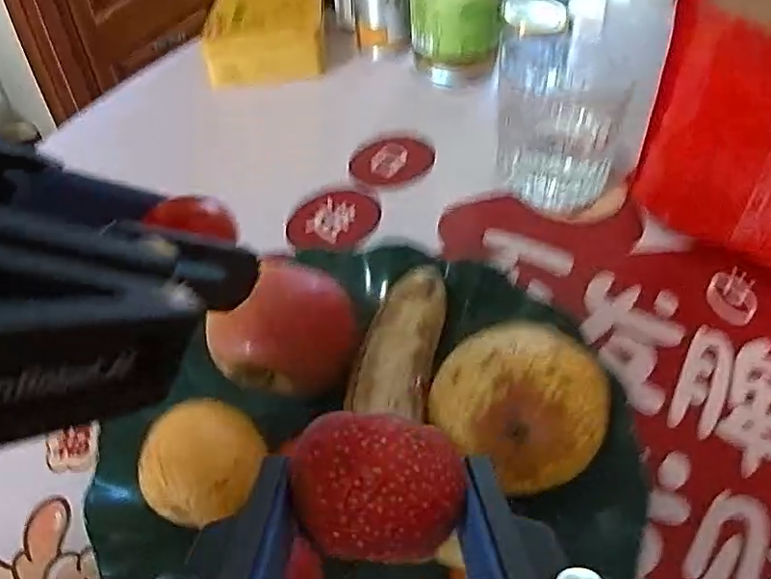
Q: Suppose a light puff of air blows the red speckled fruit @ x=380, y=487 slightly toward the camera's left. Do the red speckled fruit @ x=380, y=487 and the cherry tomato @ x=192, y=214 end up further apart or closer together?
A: closer together
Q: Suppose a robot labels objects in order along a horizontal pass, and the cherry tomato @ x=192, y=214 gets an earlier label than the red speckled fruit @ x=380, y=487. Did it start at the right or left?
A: left
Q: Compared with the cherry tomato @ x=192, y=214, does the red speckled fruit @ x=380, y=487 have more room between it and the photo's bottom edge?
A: no
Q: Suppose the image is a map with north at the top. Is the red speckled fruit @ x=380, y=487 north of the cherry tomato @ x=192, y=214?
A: no
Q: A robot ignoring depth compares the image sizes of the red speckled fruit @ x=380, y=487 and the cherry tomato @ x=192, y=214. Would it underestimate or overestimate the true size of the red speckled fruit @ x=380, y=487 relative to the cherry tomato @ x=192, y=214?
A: overestimate
